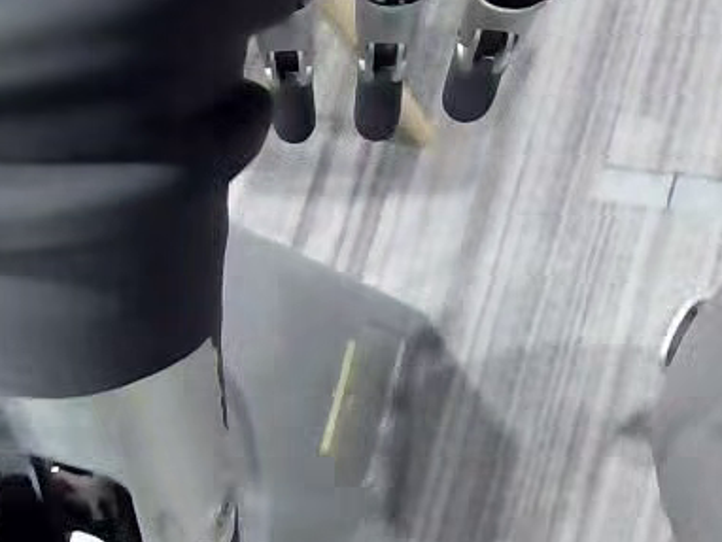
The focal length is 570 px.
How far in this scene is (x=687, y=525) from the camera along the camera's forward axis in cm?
18.6

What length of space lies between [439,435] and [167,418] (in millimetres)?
562

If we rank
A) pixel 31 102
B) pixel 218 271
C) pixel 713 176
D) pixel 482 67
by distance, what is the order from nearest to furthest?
pixel 31 102, pixel 218 271, pixel 482 67, pixel 713 176

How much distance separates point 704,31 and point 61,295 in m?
0.71

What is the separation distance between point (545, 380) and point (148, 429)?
55.5cm

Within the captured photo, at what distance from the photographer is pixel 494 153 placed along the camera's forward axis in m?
0.66

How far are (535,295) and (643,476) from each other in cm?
18.8

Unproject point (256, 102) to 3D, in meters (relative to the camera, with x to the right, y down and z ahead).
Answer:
(-0.012, -0.020, 0.065)

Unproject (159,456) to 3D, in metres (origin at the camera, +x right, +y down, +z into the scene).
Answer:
(-0.026, 0.024, 0.071)

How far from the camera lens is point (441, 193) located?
0.67 m

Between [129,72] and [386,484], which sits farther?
[386,484]

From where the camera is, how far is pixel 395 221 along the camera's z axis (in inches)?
26.85

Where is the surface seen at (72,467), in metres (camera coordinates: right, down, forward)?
(-0.036, 0.024, 0.068)

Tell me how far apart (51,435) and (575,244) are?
591 mm

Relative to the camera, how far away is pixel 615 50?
25.01 inches

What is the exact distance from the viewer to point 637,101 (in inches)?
24.08

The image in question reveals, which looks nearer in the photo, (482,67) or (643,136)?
(482,67)

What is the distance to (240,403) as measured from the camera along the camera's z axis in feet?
1.19

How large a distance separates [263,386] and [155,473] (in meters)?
0.32

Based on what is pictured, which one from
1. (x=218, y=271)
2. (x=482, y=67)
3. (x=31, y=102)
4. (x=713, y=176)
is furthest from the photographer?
(x=713, y=176)

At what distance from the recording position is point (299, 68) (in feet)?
0.52

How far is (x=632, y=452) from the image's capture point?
0.54 m

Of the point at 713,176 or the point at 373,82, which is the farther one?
the point at 713,176
